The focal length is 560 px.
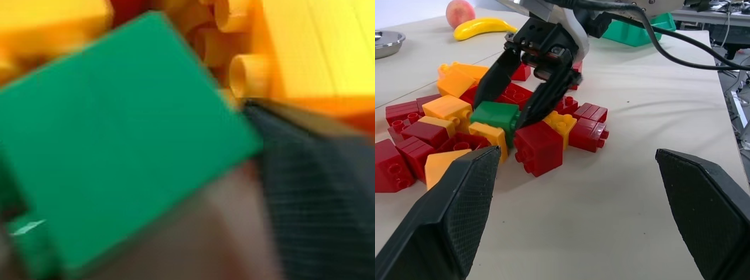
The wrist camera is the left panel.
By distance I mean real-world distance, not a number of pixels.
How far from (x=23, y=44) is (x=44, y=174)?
0.027m

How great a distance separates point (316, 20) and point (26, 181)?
6.3cm

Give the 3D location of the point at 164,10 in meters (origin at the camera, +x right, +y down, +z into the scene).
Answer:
(-0.005, -0.028, 0.120)

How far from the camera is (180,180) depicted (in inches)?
3.45

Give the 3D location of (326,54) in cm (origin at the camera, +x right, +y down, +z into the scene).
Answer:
(2.5, -1.6, 10.8)

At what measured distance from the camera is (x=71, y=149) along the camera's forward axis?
8.6 centimetres

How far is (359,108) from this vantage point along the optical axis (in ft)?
0.362

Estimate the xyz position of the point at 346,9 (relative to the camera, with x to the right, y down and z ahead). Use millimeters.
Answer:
(30, -25, 113)

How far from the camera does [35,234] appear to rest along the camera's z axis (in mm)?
81

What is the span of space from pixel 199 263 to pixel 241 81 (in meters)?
0.036

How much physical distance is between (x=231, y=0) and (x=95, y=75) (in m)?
0.034

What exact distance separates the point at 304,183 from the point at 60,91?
3.9 centimetres

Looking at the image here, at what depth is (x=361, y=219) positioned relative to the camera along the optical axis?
0.071m

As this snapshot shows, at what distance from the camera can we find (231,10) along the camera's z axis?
0.358ft

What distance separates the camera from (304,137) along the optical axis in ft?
0.286

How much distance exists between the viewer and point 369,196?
0.240ft

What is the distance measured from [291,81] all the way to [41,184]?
0.161 feet

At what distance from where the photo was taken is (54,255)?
0.087m
